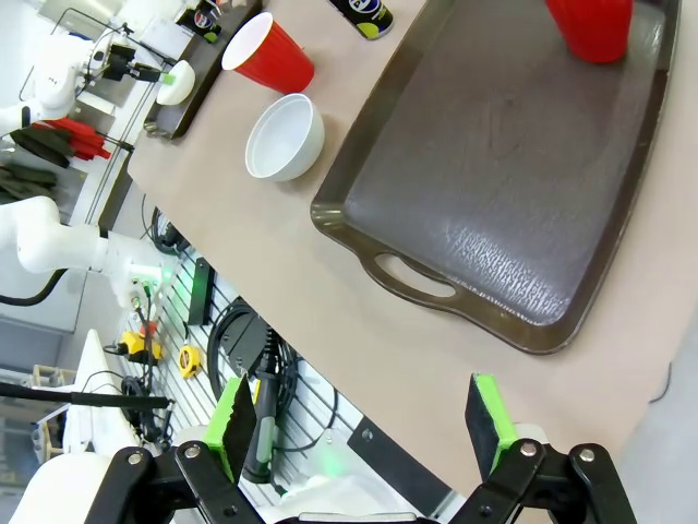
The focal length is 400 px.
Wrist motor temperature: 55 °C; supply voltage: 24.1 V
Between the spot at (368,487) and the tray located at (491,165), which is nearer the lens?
tray located at (491,165)
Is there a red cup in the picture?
Yes, there is.
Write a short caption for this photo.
A robot gripper faces a tabletop set with a tray, cups and a bowl.
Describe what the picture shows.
A tilted view of a beige table with a large brown tray, red cups, a white bowl and a can, with a black and green gripper in front and white robot arms, cables and tools at the left.
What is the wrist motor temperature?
55 °C
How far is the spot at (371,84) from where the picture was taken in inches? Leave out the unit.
17.5
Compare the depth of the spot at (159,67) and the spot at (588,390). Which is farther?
spot at (159,67)
